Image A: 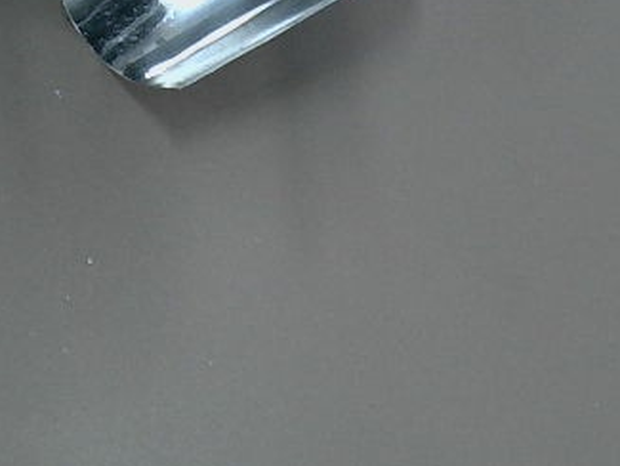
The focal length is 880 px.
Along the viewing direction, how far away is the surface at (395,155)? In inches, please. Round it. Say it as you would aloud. fourteen inches
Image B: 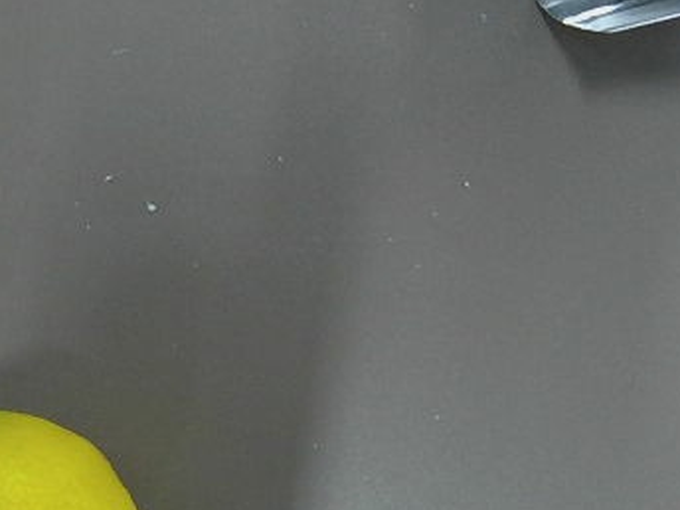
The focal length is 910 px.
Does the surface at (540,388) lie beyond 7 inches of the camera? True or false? true
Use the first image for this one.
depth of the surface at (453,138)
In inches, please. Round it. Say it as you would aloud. fourteen inches
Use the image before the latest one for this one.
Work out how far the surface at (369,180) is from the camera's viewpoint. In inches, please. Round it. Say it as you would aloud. fourteen inches
